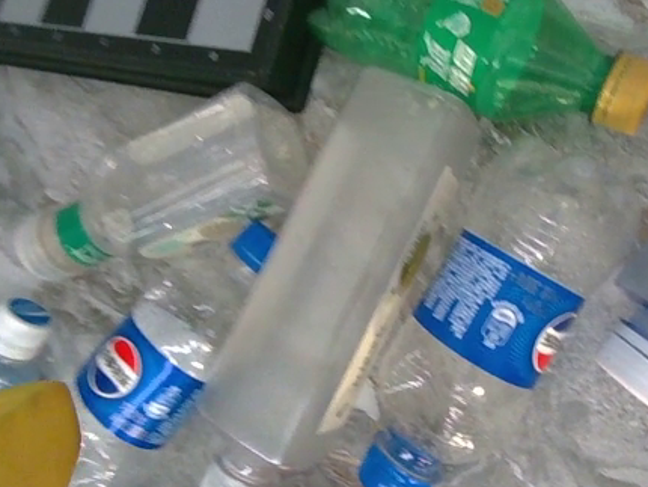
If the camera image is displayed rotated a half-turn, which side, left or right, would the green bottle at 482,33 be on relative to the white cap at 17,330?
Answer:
left
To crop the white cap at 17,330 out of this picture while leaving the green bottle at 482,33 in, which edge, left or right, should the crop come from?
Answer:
left
